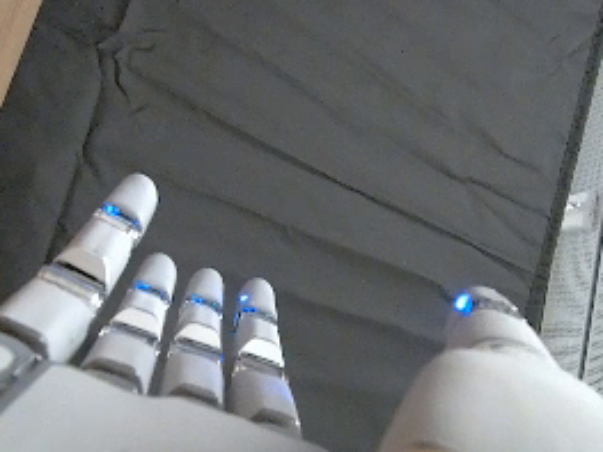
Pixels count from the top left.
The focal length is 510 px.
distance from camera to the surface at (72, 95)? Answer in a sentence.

I'd estimate 609 mm.

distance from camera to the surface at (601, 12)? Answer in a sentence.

I'd estimate 1027 mm.

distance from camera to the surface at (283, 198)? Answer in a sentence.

I'd estimate 733 mm.

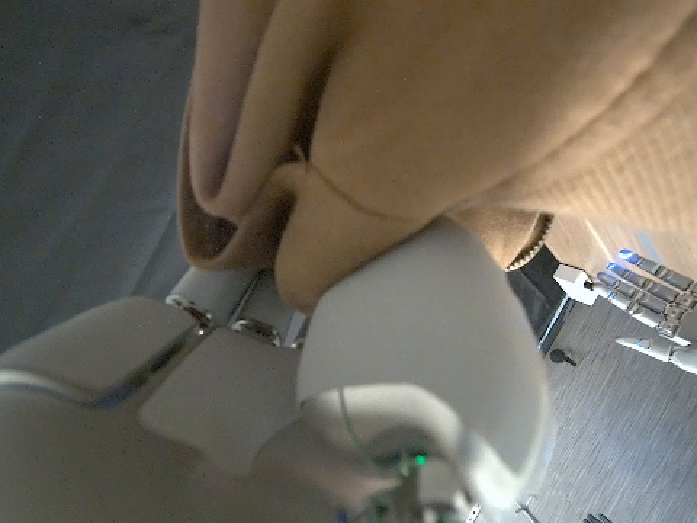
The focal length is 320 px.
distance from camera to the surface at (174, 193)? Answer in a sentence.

I'd estimate 663 mm.

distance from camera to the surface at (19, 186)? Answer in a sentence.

I'd estimate 610 mm.

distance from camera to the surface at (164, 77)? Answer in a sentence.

I'd estimate 590 mm.

